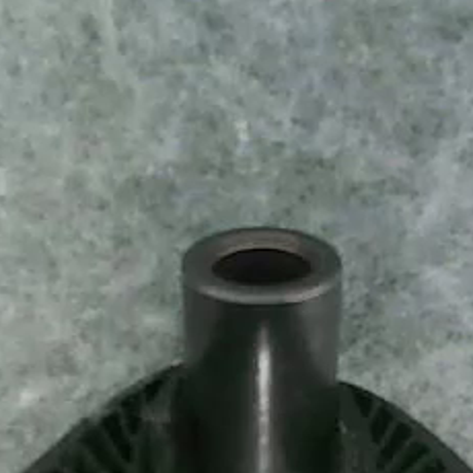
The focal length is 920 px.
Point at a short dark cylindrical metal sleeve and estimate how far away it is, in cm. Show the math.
Location: (258, 395)
Endpoints: (182, 382), (336, 386)
Size in the image = sqrt((336 - 182)^2 + (386 - 382)^2) = 154 px
Physical size: about 1.9 cm
Distance = focal length * physical size / size in the image = 920 * 1.9 / 154 = 11.4 cm
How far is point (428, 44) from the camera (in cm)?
13.1
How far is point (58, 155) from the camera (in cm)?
12.8
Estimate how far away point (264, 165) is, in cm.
13.1
